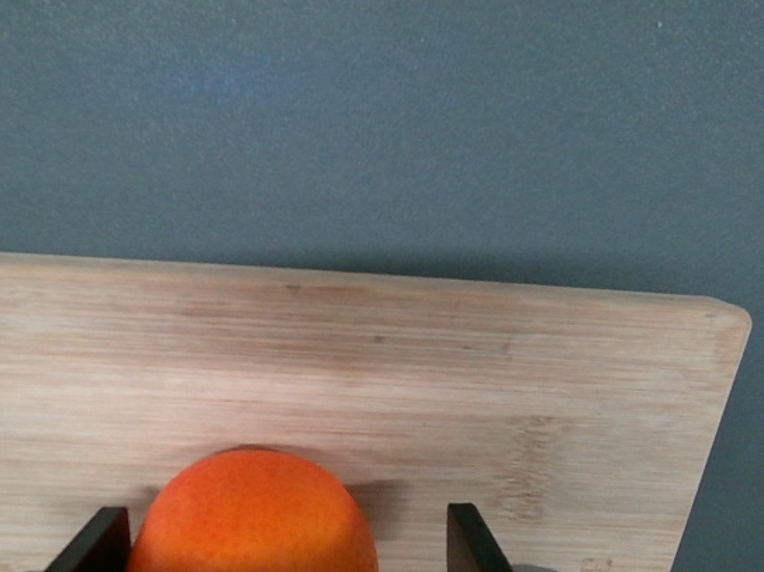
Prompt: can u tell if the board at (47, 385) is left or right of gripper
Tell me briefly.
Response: For the board, it's left.

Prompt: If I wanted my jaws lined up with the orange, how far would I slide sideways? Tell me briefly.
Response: Should be 0.5 cm to the left.

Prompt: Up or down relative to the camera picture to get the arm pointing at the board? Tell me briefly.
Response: Nudge it up.

